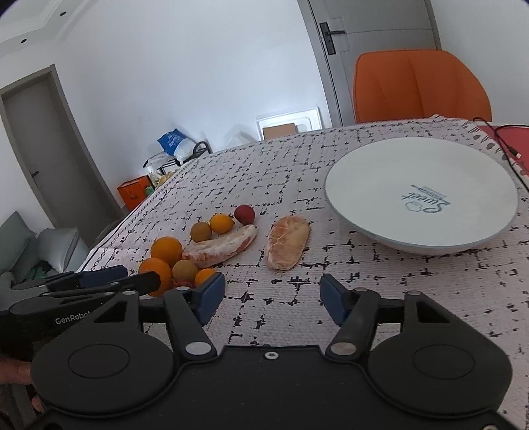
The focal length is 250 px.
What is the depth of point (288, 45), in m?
1.334
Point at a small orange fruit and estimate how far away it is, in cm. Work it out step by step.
Position in the image: (221, 223)
Opposite edges: (213, 231), (228, 216)
Size in pixels = sqrt((228 - 213)**2 + (231 - 216)**2) = 21 px
Physical size ~ 2.5 cm
Distance from the camera = focal length * physical size / size in pixels = 250 * 2.5 / 21 = 29.8 cm
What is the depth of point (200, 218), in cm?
32.7
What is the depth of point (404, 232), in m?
0.200
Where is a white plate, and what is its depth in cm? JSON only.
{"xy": [417, 194], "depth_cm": 23.3}
